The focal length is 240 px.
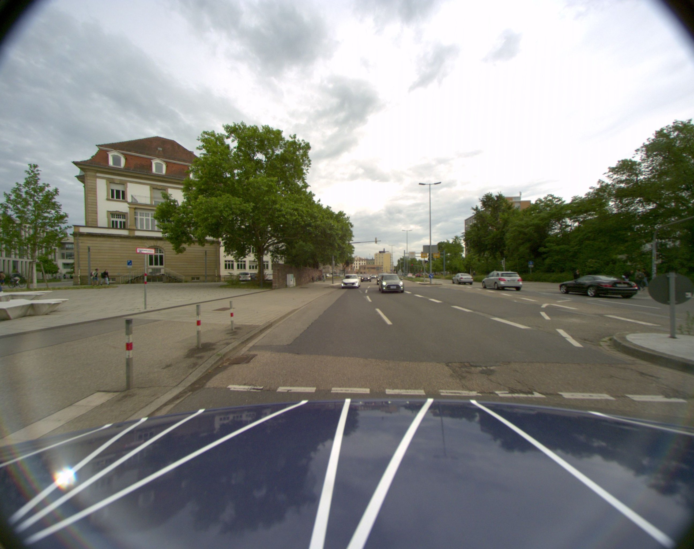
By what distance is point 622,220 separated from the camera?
28.2 m

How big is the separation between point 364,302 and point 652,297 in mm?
10411

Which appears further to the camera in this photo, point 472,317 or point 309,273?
point 309,273

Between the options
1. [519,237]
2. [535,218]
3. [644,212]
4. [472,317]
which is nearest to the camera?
[472,317]

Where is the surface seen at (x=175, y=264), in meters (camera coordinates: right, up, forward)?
(-23.12, 1.74, 32.57)

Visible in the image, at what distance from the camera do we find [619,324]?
7188 millimetres

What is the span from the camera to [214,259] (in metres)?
34.8

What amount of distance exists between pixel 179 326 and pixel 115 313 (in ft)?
13.5

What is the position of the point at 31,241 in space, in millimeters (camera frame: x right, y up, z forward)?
(-22878, 2532, 17572)

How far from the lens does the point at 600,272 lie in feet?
89.4

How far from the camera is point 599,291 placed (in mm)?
13767

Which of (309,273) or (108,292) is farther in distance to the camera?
(309,273)

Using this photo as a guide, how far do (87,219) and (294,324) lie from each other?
4562 cm

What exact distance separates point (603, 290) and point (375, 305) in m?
12.7

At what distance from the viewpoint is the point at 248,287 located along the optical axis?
903 inches

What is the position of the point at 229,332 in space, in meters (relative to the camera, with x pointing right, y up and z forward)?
(-3.25, -1.52, 6.66)

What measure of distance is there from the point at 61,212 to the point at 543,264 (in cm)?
5351

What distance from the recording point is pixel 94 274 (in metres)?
23.4

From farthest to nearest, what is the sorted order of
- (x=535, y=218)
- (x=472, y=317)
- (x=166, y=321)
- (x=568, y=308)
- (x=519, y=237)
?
(x=519, y=237) > (x=535, y=218) > (x=568, y=308) > (x=472, y=317) > (x=166, y=321)

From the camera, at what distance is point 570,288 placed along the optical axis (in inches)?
629

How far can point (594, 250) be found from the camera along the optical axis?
3121 centimetres

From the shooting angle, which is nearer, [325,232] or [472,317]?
[472,317]

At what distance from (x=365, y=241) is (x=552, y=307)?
2636 centimetres
